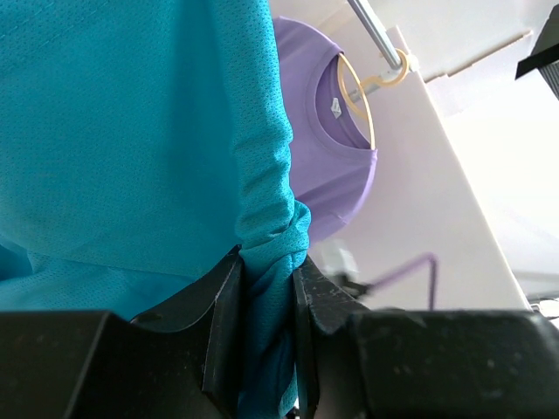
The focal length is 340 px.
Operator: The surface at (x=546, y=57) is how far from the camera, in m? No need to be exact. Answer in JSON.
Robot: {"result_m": 1.63}
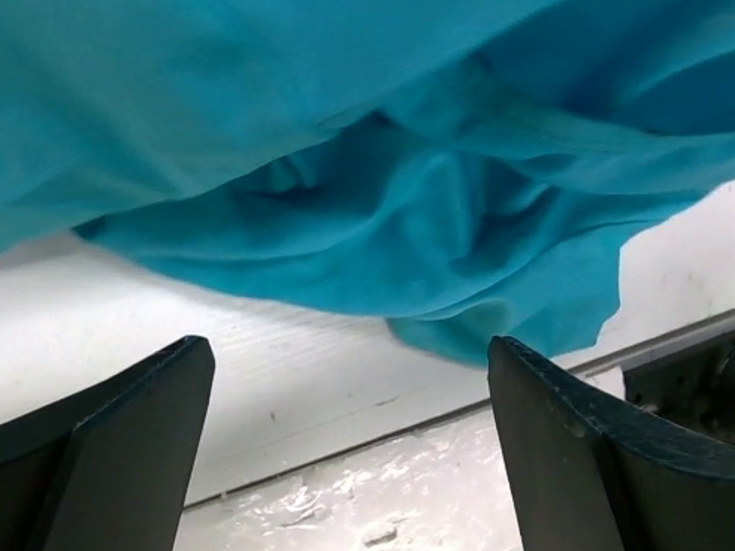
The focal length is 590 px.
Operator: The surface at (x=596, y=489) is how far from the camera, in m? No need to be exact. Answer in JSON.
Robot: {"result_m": 0.08}
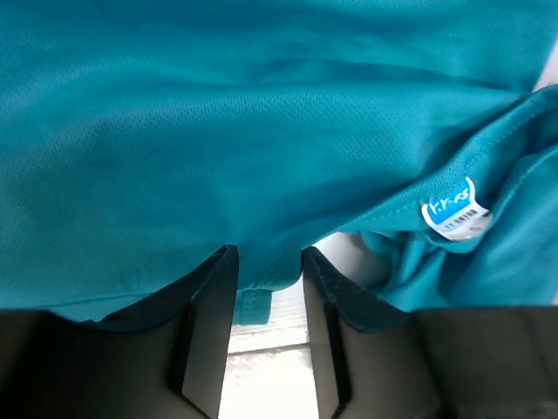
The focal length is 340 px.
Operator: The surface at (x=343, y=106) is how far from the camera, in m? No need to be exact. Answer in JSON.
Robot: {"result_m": 0.12}
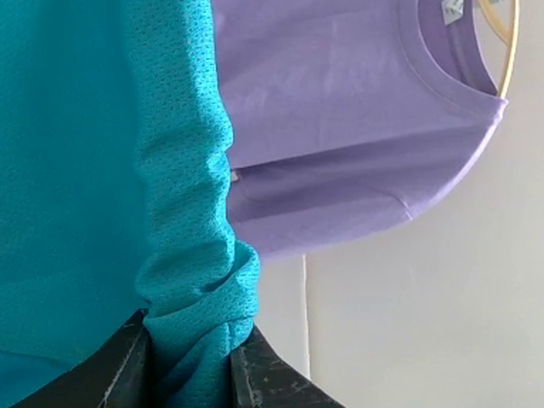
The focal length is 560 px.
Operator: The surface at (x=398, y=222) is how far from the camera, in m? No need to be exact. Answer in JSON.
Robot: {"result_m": 0.61}
